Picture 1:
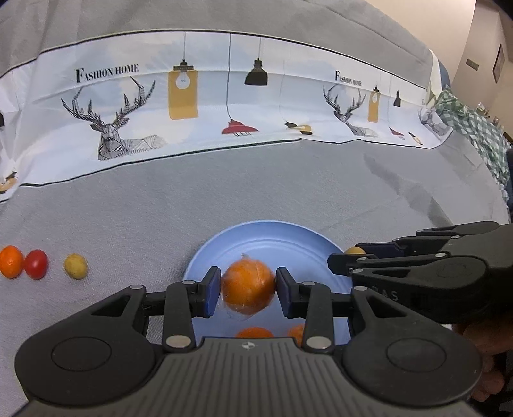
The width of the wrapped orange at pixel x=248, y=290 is 3.3 centimeters.
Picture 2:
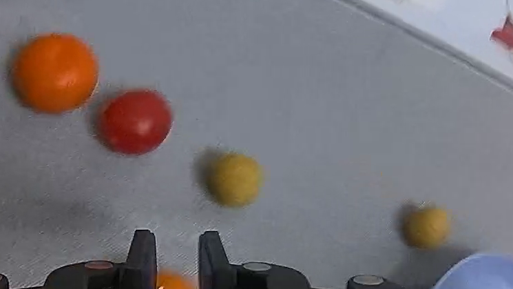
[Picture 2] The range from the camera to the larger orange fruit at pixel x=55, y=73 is 22.4 centimeters.
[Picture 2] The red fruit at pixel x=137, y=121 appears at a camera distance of 23.3 centimeters.
